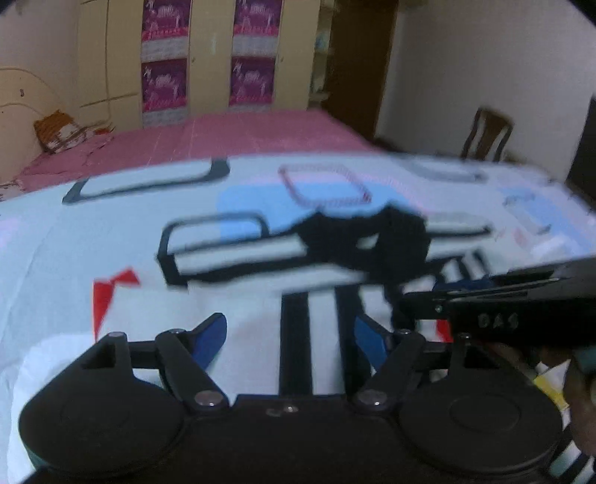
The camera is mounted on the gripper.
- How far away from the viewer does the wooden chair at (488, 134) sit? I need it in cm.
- The camera is 175.0 cm from the wooden chair at (488, 134).
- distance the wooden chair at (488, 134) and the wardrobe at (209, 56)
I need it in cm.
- I'd say 238.3 cm.
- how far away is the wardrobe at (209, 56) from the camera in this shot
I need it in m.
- Estimated at 1.704 m.
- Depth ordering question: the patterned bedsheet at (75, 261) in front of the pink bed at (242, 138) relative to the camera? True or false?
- True
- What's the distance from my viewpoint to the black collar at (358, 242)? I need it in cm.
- It's roughly 24.8 cm from the lens.
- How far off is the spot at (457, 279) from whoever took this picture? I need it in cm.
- It's roughly 21.8 cm from the lens.
